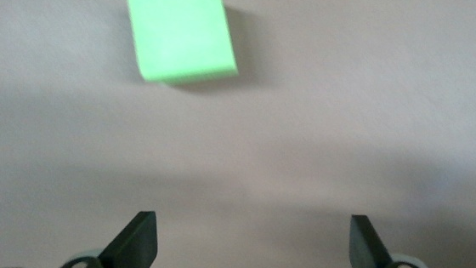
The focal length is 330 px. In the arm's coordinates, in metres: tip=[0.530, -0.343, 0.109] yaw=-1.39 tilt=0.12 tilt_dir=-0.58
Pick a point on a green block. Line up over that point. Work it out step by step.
Green block: at (180, 26)
Where the gripper would land: (251, 180)
Offset right in the picture ≈ -0.045 m
Offset up in the picture ≈ 0.115 m
Picture right, in the arm's axes = (cos(yaw), sin(yaw)) = (cos(-1.39), sin(-1.39)) = (0.180, -0.984)
Picture up, in the arm's axes = (-sin(yaw), cos(yaw)) = (0.984, 0.180)
Move = offset right · picture right + offset up · picture up = -0.045 · (0.180, -0.984) + 0.115 · (0.984, 0.180) = (0.105, 0.065) m
Goal = tip + move = (0.530, -0.343) + (0.105, 0.065) = (0.635, -0.278) m
Distance to move = √(0.105² + 0.065²) = 0.123 m
Lined up already (within 0.02 m)? 0.123 ≥ 0.02, so no
